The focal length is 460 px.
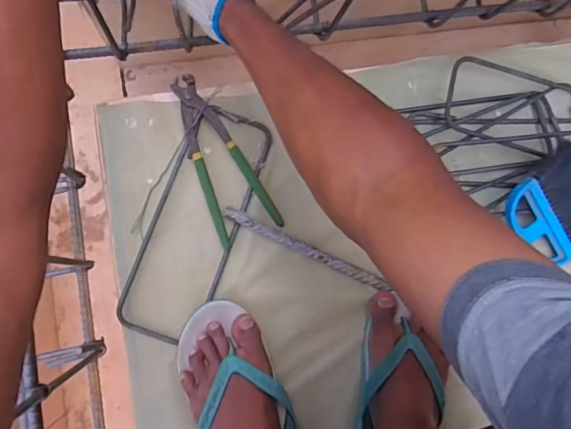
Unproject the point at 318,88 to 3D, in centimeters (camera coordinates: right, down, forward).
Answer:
(2.5, -9.8, 35.6)

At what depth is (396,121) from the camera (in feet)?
1.096

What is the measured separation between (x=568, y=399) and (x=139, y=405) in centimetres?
48.7

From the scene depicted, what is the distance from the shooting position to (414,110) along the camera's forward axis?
61.0cm

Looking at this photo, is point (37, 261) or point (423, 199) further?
point (423, 199)

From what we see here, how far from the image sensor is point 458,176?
629mm

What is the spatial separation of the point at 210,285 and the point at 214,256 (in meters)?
0.037

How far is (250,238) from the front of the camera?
0.586 meters

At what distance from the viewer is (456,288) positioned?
243mm

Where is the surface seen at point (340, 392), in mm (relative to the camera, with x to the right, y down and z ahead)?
(71, 228, 590)

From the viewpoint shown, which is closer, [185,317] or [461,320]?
[461,320]

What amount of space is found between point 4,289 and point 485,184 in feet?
1.926

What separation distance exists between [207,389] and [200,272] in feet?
0.453

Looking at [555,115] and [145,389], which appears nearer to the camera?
[145,389]

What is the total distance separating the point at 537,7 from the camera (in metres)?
0.604

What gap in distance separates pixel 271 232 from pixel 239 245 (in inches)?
1.73

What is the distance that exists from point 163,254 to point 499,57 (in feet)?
1.822

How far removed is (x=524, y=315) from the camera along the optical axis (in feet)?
0.709

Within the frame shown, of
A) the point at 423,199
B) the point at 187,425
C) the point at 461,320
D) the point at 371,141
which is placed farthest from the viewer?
the point at 187,425

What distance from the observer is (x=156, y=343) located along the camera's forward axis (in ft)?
1.852

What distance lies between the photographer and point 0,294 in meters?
0.177

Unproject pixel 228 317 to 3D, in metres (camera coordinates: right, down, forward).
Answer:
(-0.069, 0.126, 0.564)

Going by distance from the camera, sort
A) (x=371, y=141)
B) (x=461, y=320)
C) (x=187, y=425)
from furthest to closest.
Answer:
(x=187, y=425)
(x=371, y=141)
(x=461, y=320)
